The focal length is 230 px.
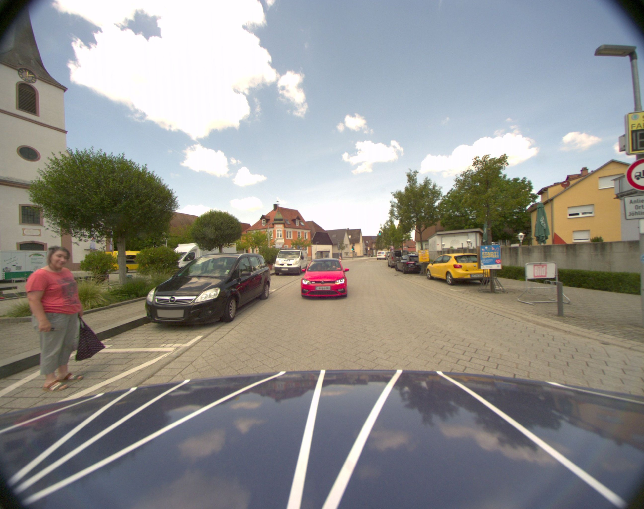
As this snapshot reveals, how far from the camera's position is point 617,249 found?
25.3 feet

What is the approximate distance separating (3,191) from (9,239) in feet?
18.9

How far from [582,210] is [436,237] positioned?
1713cm

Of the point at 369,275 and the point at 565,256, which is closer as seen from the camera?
the point at 565,256

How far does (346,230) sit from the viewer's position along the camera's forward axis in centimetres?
7163

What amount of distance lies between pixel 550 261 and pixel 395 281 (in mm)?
6956

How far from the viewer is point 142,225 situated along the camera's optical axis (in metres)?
6.99

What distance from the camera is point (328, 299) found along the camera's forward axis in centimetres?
845

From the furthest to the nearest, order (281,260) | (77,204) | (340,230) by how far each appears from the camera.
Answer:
(340,230)
(281,260)
(77,204)

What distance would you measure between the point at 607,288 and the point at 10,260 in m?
34.7

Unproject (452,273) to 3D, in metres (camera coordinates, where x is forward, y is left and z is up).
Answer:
(10.02, -5.71, -0.71)

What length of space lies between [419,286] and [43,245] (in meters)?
45.9

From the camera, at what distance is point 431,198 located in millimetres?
13517

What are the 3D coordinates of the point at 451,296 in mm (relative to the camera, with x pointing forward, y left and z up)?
(8451, -4784, -1485)

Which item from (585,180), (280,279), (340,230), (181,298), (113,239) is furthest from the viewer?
(340,230)

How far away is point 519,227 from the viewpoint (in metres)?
39.8

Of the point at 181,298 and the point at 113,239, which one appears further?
the point at 113,239

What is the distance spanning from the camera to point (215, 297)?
4.76 m

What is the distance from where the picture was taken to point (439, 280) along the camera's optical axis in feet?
37.0

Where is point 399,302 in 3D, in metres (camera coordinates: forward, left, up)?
(7.70, -2.60, -1.55)

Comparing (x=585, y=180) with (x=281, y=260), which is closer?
(x=281, y=260)

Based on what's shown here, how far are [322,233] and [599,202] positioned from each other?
4649 centimetres

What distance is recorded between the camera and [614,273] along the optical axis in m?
7.83
